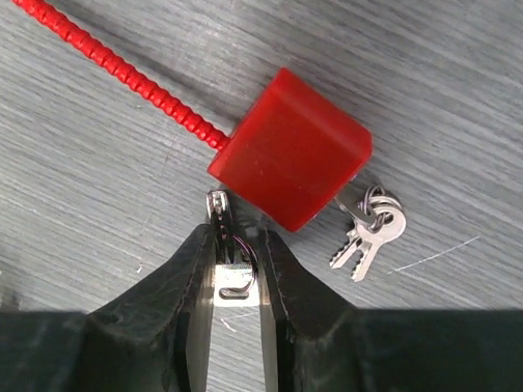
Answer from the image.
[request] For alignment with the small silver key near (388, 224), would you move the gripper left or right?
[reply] right
